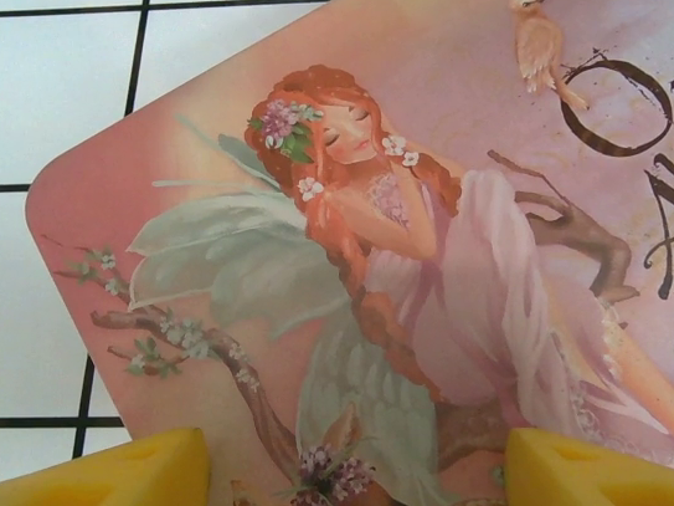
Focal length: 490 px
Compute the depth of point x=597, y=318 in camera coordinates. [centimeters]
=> About 10 centimeters
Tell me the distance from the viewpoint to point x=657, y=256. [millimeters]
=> About 106 millimeters
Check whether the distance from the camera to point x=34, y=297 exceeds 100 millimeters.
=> Yes
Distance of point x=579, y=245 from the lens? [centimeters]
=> About 11 centimeters
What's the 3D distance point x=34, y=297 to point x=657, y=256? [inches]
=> About 9 inches
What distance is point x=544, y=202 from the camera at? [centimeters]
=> About 11 centimeters
